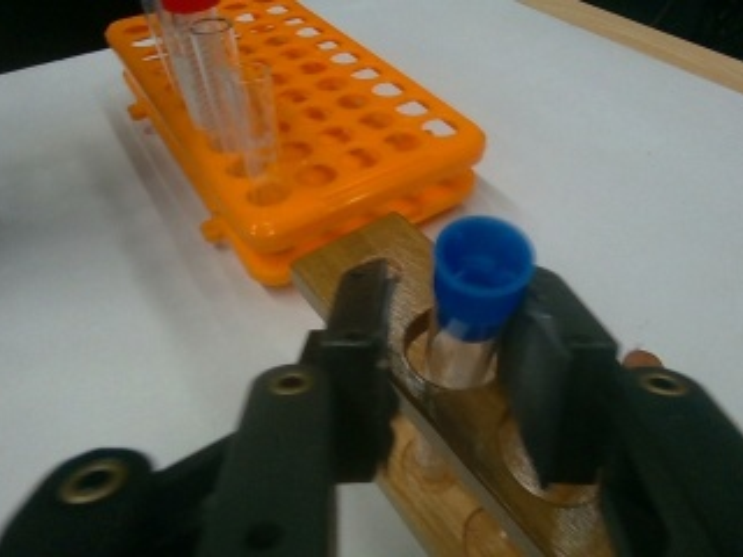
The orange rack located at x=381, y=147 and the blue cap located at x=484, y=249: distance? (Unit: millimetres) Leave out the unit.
168
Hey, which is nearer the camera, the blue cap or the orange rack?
blue cap
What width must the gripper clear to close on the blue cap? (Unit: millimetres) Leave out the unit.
13
